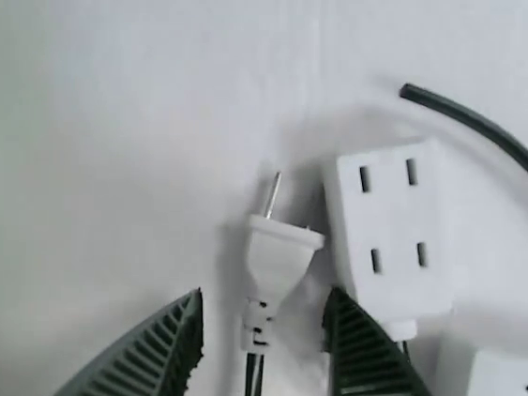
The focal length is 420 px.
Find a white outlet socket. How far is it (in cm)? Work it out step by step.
Pixel: (382, 191)
Edges: (377, 149), (403, 338)
Apparent span = √((403 − 377)² + (338 − 149)²) = 191 px
Physical span ≈ 5.6 cm
Depth = focal length × physical span / apparent span = 420 × 5.6 / 191 = 12.3 cm
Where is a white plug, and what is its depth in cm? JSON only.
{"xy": [281, 249], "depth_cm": 12.9}
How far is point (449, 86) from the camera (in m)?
0.127
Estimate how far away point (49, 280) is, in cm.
14.4
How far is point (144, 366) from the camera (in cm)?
9.7
